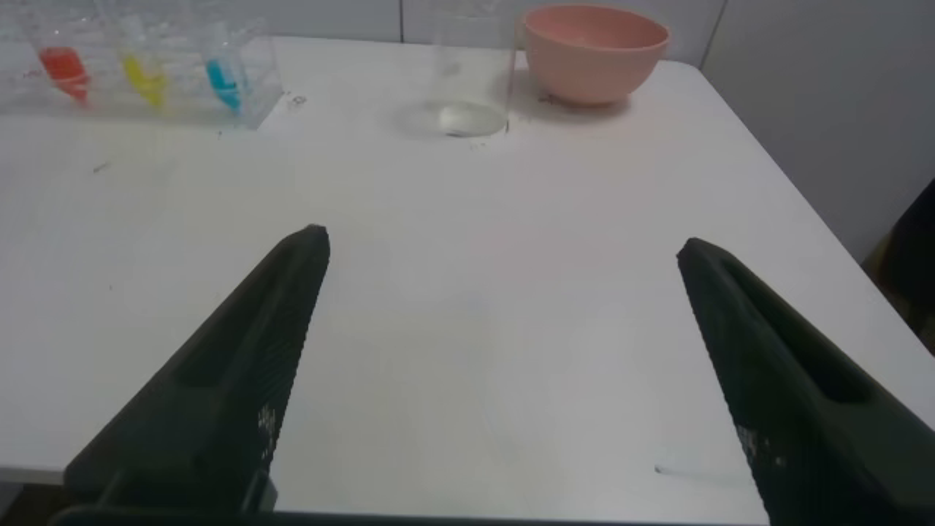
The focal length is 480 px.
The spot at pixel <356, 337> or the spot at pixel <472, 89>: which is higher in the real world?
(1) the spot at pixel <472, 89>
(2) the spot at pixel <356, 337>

(1) the spot at pixel <472, 89>

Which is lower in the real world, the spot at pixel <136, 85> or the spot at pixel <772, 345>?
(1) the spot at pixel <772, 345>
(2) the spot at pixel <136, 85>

(2) the spot at pixel <136, 85>

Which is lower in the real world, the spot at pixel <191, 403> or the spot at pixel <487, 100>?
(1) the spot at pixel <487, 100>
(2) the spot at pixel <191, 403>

(1) the spot at pixel <487, 100>

